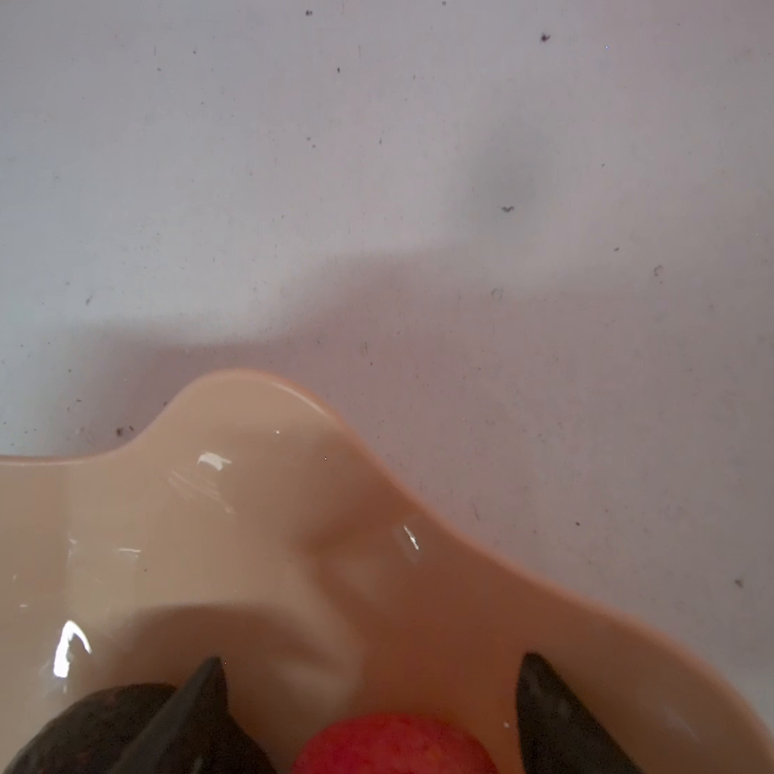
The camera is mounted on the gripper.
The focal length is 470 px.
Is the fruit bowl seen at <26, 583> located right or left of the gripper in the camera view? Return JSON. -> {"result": "left"}
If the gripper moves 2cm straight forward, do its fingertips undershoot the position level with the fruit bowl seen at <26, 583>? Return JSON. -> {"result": true}
